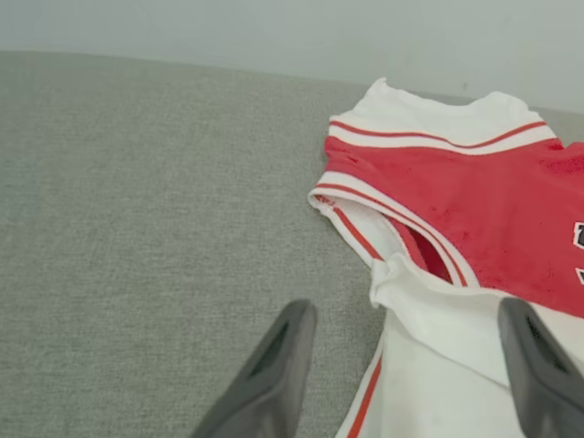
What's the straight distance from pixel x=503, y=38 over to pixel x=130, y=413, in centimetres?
It comes to 51.8 cm.
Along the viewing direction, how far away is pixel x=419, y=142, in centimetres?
Looks like 26.0 cm.
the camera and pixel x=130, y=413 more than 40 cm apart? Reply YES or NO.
NO
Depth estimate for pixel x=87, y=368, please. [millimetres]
Roughly 173 mm from the viewpoint.
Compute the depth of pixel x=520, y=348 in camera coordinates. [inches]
It's roughly 3.0 in from the lens.
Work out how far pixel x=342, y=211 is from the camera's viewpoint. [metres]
That's 0.212 m.
